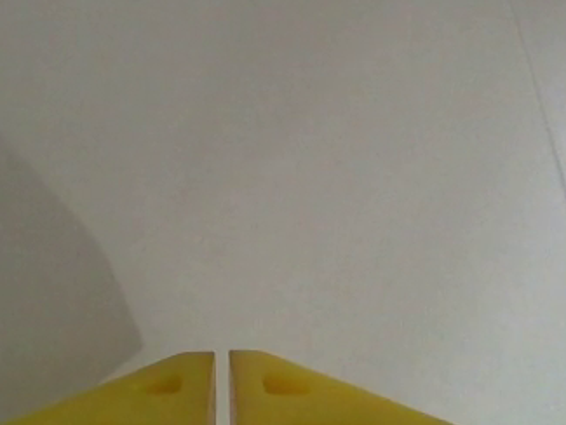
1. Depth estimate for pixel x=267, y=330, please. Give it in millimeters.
123
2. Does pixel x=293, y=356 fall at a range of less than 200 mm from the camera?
yes
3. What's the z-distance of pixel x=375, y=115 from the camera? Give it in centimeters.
13.4
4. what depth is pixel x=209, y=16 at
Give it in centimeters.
10.8
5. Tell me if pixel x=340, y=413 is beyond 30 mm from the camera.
yes
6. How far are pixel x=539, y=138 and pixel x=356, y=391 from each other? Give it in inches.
4.3
